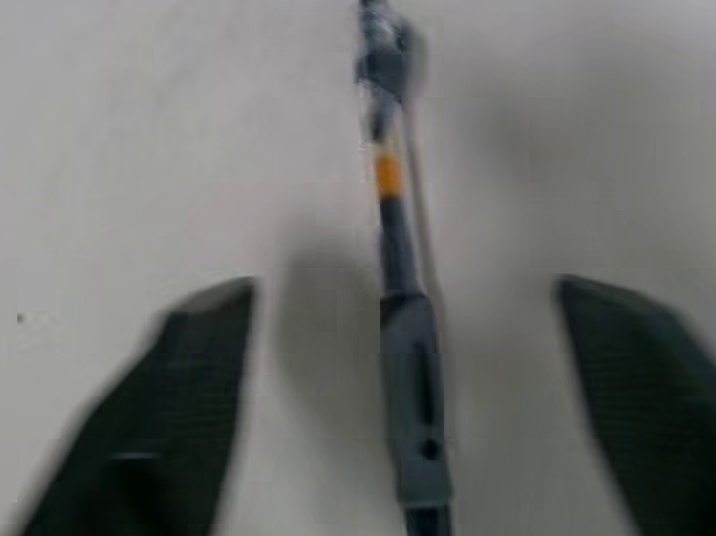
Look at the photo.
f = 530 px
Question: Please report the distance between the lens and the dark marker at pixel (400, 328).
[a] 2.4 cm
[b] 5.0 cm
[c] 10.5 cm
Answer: [c]

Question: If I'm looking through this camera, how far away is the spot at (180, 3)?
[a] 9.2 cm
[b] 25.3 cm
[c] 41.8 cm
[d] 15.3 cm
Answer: [d]

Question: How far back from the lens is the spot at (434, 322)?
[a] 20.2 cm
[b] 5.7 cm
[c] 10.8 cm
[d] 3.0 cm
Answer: [c]

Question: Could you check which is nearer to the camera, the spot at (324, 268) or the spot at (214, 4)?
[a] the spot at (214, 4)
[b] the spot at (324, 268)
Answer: [b]

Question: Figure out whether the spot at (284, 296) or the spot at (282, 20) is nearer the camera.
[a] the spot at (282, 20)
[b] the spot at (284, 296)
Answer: [b]

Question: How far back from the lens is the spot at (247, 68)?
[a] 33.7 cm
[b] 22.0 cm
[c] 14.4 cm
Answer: [c]

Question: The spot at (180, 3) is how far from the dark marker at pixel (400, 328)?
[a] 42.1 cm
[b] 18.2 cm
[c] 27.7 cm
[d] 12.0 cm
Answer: [d]

